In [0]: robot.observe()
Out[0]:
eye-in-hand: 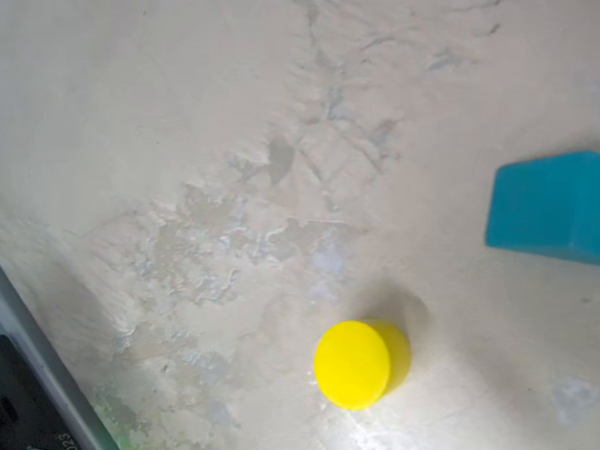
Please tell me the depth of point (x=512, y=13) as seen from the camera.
~182 mm.
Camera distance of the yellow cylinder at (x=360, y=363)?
~156 mm.
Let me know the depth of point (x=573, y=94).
~166 mm.
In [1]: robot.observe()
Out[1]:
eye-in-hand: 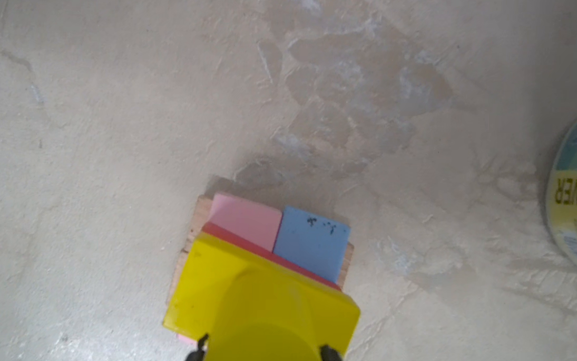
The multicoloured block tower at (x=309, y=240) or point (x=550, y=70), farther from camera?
Point (x=550, y=70).
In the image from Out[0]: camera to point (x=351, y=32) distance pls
~213 mm.
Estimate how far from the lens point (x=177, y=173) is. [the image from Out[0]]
~247 mm.
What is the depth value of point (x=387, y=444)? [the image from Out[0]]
~177 mm.
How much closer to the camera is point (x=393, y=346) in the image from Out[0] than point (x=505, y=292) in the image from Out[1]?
28 mm.
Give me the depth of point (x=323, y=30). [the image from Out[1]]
~179 mm.
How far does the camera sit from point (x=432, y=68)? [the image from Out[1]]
~184 mm.
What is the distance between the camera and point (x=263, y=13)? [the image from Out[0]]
~236 mm.
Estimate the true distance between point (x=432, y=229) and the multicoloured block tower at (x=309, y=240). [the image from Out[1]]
~72 mm.
